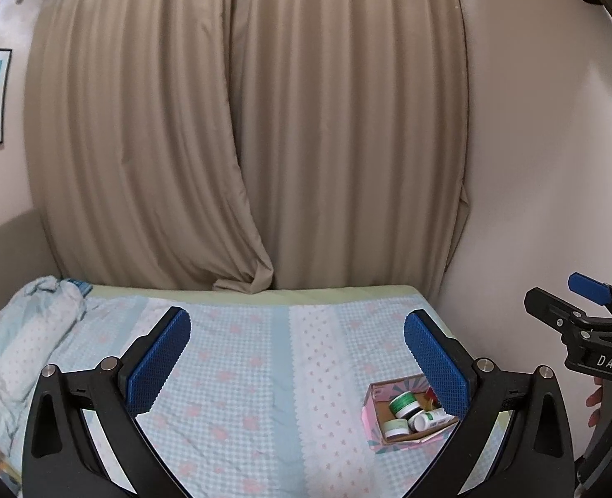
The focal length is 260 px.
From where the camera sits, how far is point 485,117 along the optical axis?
0.703 m

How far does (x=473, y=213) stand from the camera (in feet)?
2.889

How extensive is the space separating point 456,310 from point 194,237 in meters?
1.190

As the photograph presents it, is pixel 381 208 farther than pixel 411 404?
Yes

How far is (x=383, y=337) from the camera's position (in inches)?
33.81

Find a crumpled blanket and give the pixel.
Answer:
(21, 339)

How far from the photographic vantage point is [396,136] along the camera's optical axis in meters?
0.857

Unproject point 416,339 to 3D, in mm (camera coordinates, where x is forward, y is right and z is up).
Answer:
(102, 49, -41)

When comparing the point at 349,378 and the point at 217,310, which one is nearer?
the point at 349,378

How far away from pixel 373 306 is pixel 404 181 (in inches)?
20.72

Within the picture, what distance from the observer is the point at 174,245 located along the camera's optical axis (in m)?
1.019

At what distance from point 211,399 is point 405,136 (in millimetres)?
1115

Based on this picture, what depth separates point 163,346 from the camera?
83 mm

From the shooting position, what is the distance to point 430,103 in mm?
774

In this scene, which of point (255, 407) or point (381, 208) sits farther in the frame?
point (381, 208)

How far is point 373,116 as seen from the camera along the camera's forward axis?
2.755ft

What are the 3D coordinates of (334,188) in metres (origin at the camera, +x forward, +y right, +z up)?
(0.959, 0.110, 0.232)

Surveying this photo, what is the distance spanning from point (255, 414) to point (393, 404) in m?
0.368
